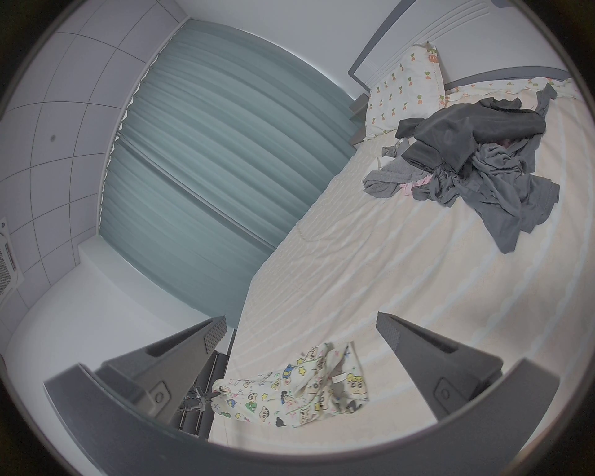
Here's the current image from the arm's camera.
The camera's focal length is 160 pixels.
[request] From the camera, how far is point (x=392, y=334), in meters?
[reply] 0.069 meters
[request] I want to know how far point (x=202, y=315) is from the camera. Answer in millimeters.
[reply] 2127 millimeters
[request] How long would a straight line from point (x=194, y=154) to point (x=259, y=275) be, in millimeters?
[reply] 1355 millimeters
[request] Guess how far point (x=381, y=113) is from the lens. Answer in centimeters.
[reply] 73.5 centimeters
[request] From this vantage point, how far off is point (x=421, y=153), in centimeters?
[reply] 33.6 centimeters
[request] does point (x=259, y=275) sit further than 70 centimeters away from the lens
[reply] yes
